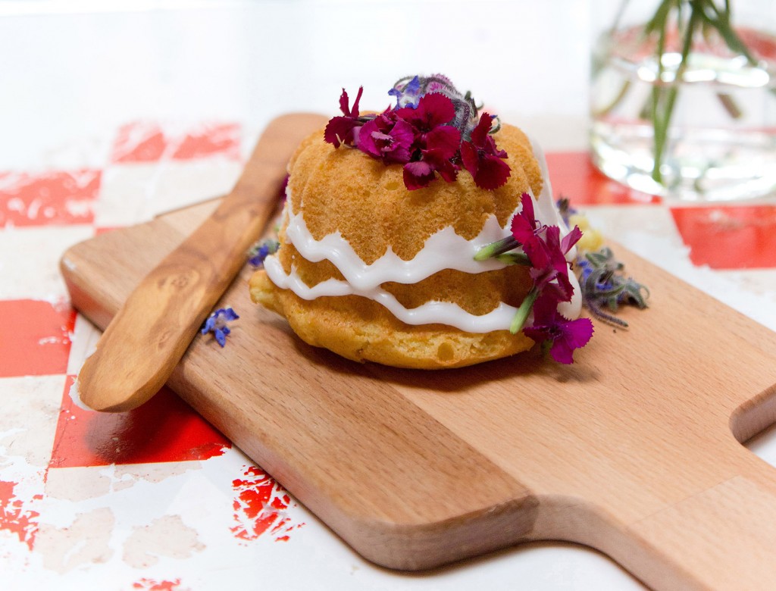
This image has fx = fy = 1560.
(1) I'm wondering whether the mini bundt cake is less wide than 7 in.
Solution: yes
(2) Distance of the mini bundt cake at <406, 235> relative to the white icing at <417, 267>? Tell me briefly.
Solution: Straight line: 0.4 in.
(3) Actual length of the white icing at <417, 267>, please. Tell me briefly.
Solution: About 3.4 in.
